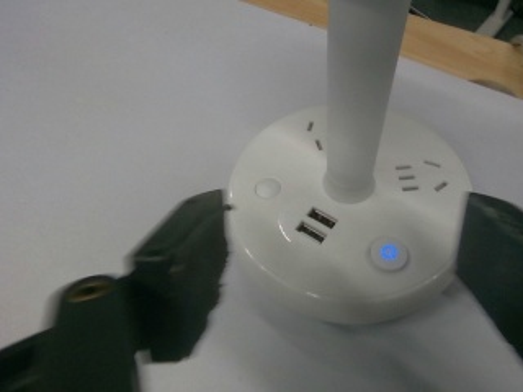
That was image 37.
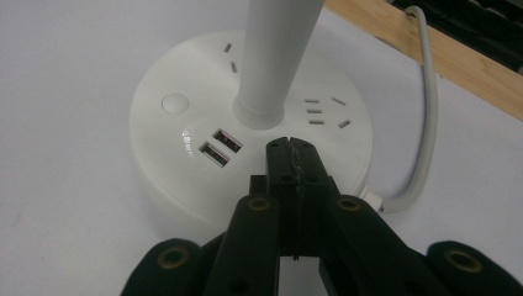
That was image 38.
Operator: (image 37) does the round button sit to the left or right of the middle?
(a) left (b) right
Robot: b
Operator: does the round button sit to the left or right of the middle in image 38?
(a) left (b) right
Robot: a
